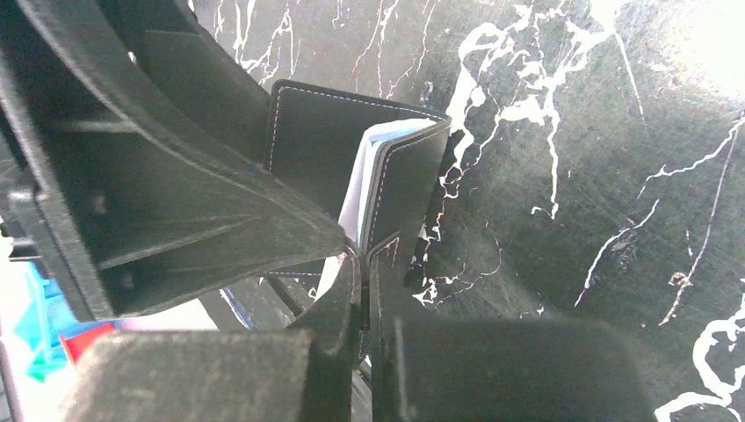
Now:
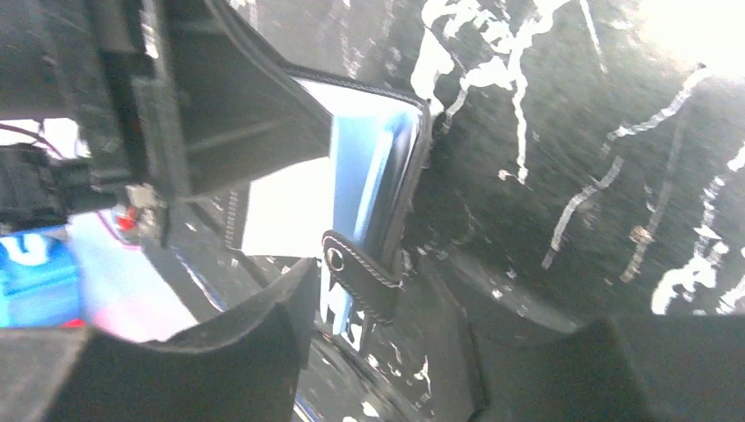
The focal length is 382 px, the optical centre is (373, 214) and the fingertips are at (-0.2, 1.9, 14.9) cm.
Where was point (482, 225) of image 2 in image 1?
[511, 259]
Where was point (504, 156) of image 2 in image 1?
[536, 191]
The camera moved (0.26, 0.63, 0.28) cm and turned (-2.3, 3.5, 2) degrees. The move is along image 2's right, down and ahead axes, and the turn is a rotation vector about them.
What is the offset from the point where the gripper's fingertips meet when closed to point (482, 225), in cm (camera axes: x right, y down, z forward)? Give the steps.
In image 1: (511, 259)
Lens distortion: small, but there's too little parallax to triangulate reliably
Depth ≈ 17.9 cm
Right of the camera = (x − centre x) × depth ÷ focal length = (482 − 373) × 17.9 ÷ 382 = 5.1 cm
Down from the camera = (y − centre y) × depth ÷ focal length = (225 − 214) × 17.9 ÷ 382 = 0.5 cm
Offset = (right, down, depth) − fingertips = (5.1, 0.5, 17.9) − (-0.2, 1.9, 14.9) = (5.3, -1.4, 3.0) cm
Would the fingertips close on that exact spot? no
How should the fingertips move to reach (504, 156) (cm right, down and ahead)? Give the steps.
In image 1: (536, 191)
Lens distortion: small, but there's too little parallax to triangulate reliably
Depth ≈ 16.6 cm
Right of the camera = (x − centre x) × depth ÷ focal length = (504 − 373) × 16.6 ÷ 382 = 5.7 cm
Down from the camera = (y − centre y) × depth ÷ focal length = (156 − 214) × 16.6 ÷ 382 = -2.5 cm
Offset = (right, down, depth) − fingertips = (5.7, -2.5, 16.6) − (-0.2, 1.9, 14.9) = (5.9, -4.4, 1.7) cm
Would the fingertips close on that exact spot? no
